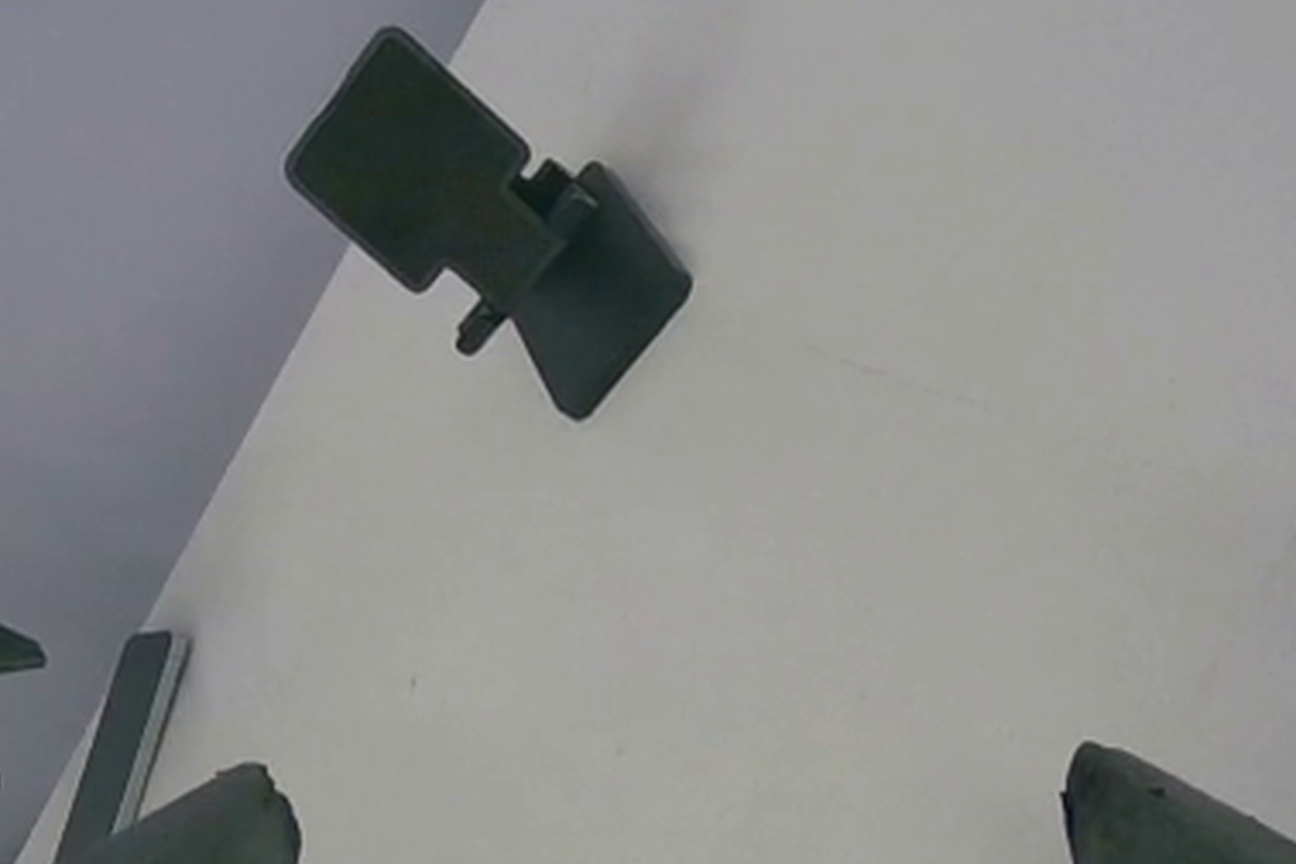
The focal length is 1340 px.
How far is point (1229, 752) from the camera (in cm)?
28.2
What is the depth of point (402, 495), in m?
0.59
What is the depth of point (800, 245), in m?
0.45
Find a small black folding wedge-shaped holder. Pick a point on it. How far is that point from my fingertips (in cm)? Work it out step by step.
Where the fingertips would meet: pixel (681, 786), depth ≈ 14.9 cm
Small black folding wedge-shaped holder: pixel (409, 166), depth ≈ 46.9 cm
Ahead = object depth - fingertip depth = 46.9 - 14.9 = 32.0 cm
Right of the fingertips ≈ -9.8 cm
Down from the fingertips ≈ -18.0 cm
Straight-line distance = sqrt(ahead^2 + right^2 + down^2) = sqrt(32.0^2 + (-9.8)^2 + (-18.0)^2) = 38.0 cm
